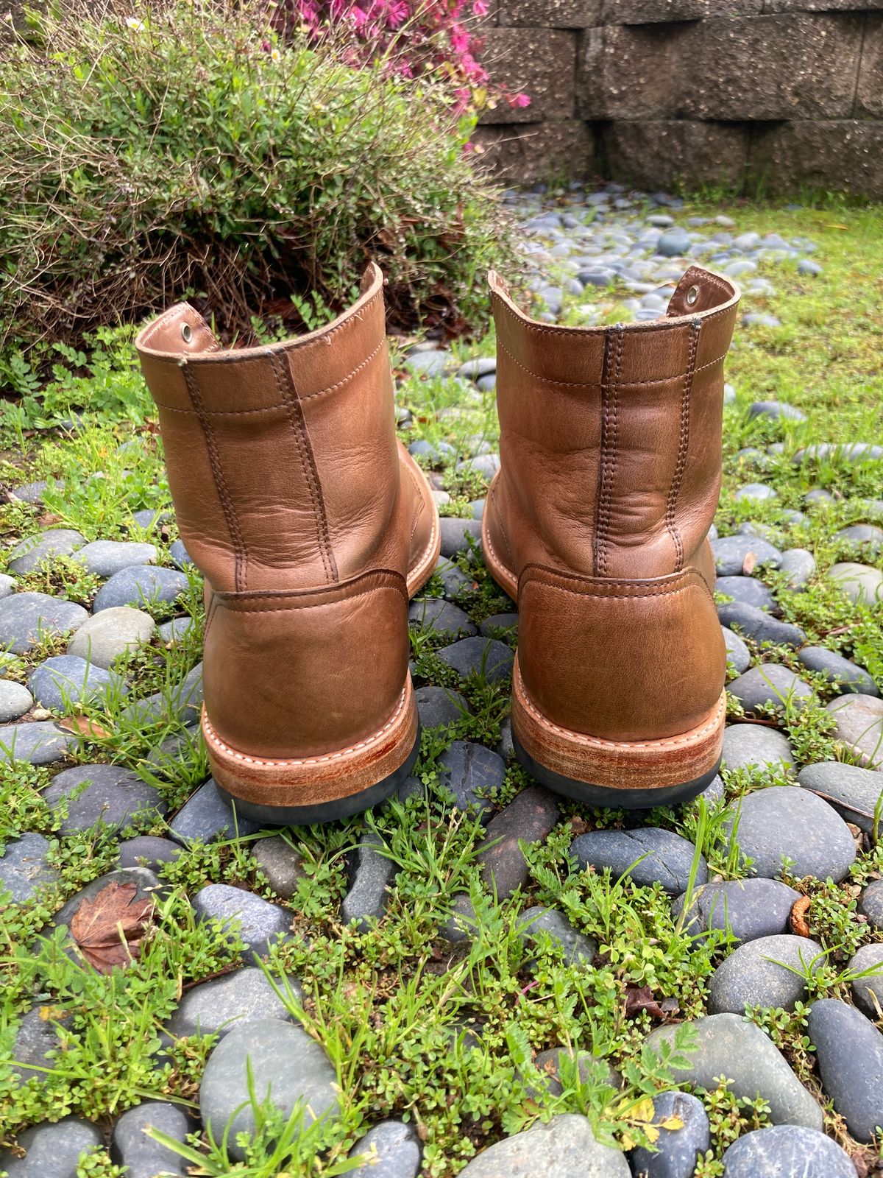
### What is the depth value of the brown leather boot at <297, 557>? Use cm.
42.9 centimeters.

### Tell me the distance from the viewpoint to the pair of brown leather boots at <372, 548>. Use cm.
45.3 centimeters.

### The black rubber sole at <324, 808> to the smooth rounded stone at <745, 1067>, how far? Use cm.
17.0 centimeters.

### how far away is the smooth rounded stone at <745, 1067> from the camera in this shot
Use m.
0.382 meters.

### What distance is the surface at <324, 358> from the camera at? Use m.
0.407 meters.

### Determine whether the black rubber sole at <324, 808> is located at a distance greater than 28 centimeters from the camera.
Yes.

